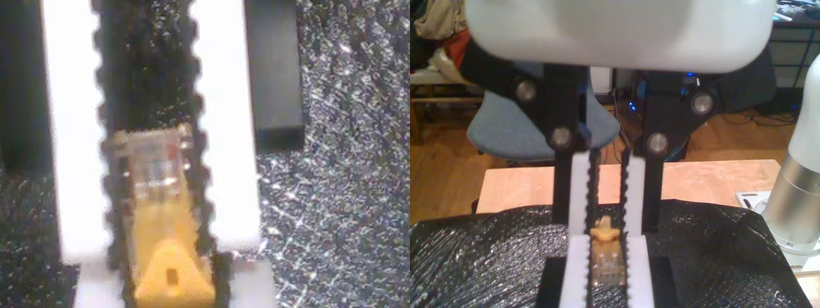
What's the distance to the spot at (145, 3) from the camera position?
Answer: Depth: 42.9 centimeters.
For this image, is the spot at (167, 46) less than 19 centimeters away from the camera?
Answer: No.
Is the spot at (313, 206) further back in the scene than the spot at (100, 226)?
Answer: Yes.
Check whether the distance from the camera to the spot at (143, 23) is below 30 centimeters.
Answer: No.
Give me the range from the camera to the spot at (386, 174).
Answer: It's 43.7 centimeters away.
